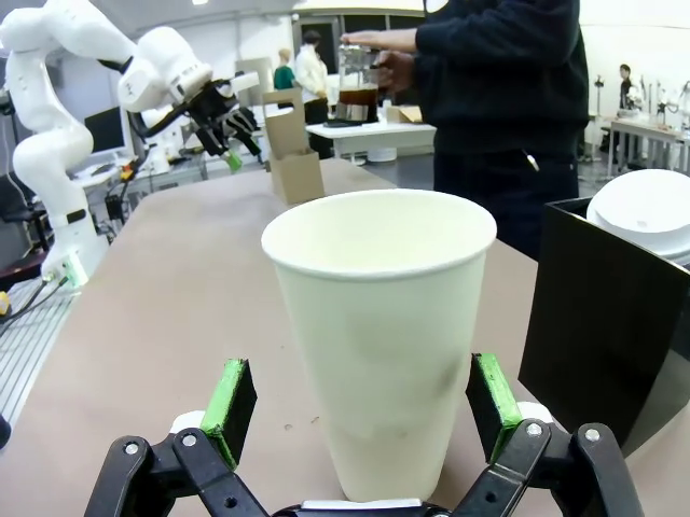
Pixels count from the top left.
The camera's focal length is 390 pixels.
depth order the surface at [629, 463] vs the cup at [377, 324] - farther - The surface at [629, 463].
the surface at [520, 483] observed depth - 3 in.
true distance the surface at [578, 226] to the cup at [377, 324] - 6 in.
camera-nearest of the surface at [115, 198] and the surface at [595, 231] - The surface at [595, 231].
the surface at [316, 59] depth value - 159 in.
